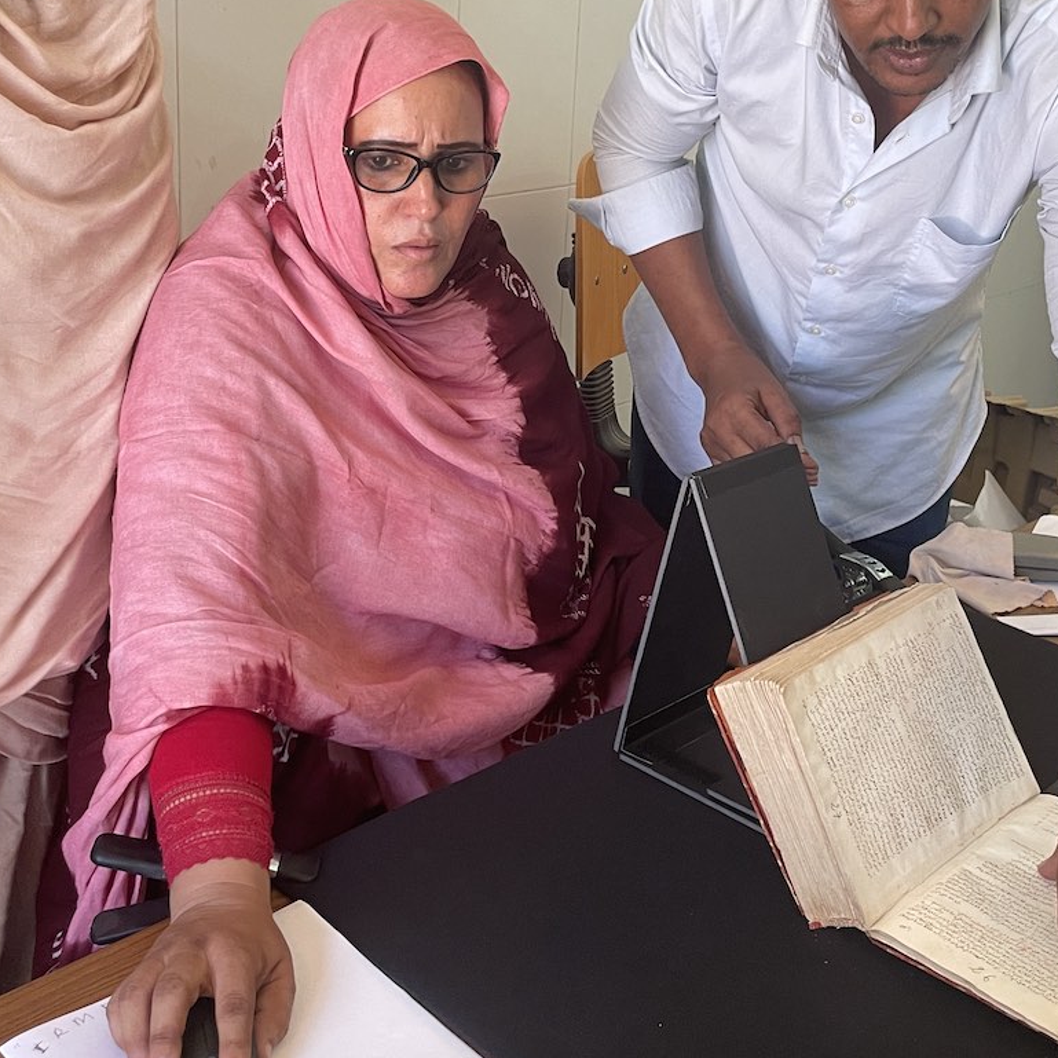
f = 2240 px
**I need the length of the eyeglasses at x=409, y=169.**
Lengthwise, the eyeglasses at x=409, y=169 comes in at around 0.4 ft.

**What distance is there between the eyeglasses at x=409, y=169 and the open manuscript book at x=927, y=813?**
As the crow flies, the eyeglasses at x=409, y=169 to the open manuscript book at x=927, y=813 is 2.3 ft.

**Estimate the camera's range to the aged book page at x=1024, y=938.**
Relative to the camera, the aged book page at x=1024, y=938 sits at a depth of 4.6 ft.

